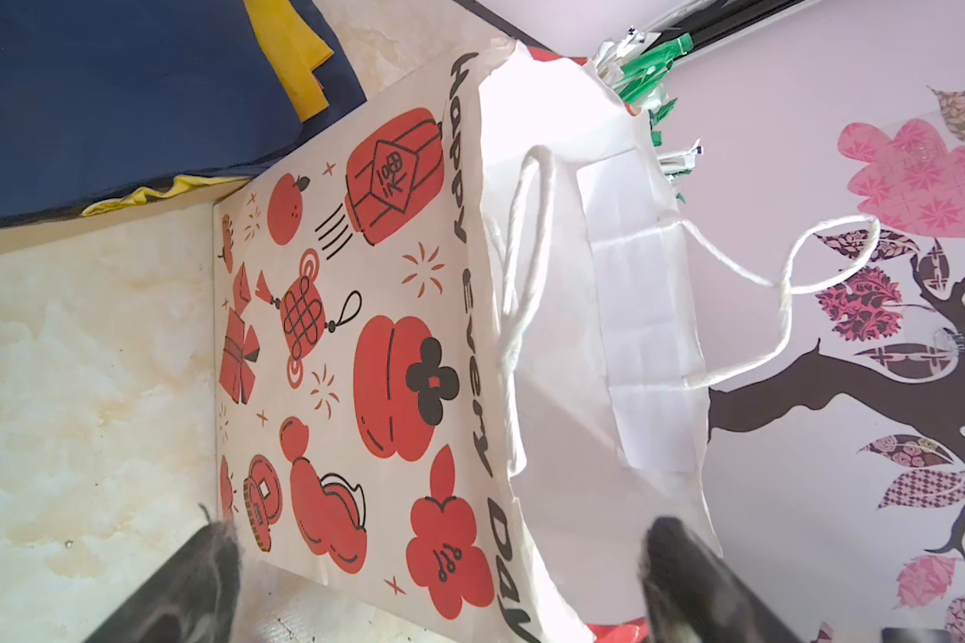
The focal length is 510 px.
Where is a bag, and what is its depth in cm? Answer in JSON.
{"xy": [462, 399], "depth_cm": 17.8}
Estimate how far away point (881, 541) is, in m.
0.593
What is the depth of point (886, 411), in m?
0.598
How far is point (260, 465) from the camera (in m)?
0.282
